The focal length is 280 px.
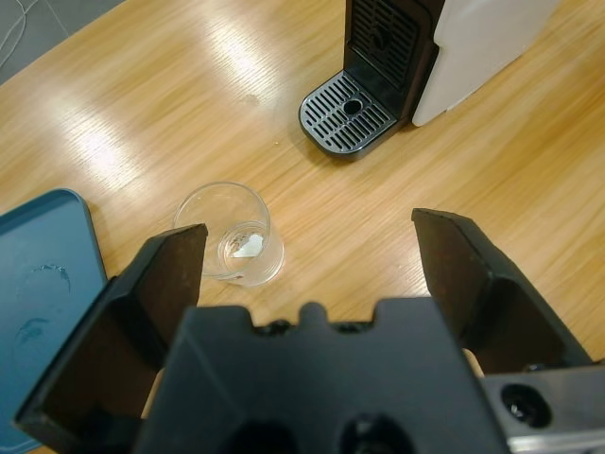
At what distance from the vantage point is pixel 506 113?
0.296 m

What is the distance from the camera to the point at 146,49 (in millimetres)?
355

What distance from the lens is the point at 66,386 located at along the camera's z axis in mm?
56

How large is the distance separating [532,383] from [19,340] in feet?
1.310

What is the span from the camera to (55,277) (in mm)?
282

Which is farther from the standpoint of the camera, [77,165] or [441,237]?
[77,165]

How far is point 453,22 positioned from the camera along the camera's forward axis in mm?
178

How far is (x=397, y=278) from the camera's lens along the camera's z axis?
0.261 metres

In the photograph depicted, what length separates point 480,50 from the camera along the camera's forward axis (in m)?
0.233

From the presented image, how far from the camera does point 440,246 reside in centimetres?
10.0

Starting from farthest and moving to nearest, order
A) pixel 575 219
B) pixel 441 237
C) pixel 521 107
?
pixel 521 107
pixel 575 219
pixel 441 237

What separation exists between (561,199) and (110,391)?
365 mm

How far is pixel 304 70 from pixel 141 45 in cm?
22.0

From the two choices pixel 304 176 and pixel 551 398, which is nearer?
pixel 551 398

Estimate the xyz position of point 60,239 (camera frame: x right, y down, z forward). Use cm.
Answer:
(-26.0, -0.6, 29.2)

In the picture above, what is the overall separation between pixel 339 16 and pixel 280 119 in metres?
0.164

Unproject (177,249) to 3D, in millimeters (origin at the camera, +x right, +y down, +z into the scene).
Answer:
(-45, 1, 97)

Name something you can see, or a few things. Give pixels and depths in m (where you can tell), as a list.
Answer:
- round metal drip tray (346, 115): 0.278 m
- empty clear glass (229, 235)
